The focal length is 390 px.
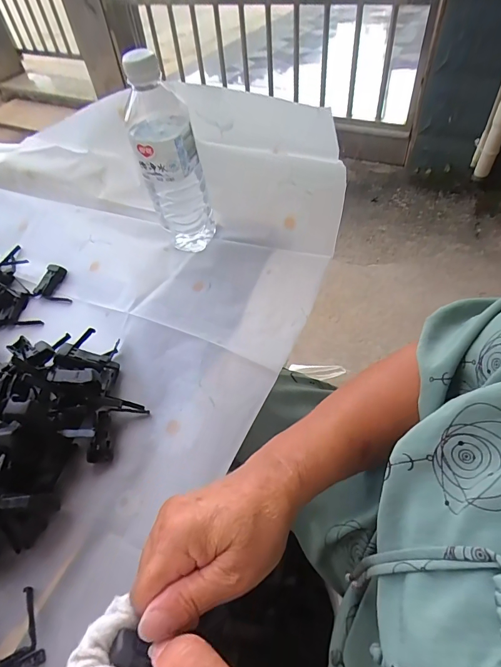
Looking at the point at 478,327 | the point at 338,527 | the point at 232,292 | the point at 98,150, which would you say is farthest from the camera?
the point at 98,150

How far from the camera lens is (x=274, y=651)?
433 millimetres

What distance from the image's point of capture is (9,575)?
295 mm

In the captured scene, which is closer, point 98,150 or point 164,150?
point 164,150

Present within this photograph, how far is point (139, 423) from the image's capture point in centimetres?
36.1

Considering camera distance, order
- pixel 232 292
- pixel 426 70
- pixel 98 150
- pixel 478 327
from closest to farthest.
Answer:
pixel 478 327, pixel 232 292, pixel 98 150, pixel 426 70

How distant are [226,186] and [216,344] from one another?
0.209 meters

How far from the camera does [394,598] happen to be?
0.220 m

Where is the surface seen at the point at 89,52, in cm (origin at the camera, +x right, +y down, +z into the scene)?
(-85.6, -149.4, 206.6)

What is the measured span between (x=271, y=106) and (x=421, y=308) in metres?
0.868

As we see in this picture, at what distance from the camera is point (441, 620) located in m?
0.184

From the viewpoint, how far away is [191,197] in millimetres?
493

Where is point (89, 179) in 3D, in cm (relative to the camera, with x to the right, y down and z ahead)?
(-23.0, -22.1, 55.6)

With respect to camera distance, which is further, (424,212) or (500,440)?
(424,212)

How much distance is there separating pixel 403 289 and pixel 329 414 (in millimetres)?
954

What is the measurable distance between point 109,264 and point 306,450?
345mm

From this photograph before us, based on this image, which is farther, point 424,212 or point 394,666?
point 424,212

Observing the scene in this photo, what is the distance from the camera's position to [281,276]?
45.1 cm

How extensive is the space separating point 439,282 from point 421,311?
140 mm

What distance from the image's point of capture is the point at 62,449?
32.7cm

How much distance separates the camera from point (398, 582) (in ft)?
0.722

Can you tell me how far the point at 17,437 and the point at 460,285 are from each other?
1.182 m

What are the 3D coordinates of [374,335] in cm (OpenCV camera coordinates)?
(33.9, 0.5, 104.4)
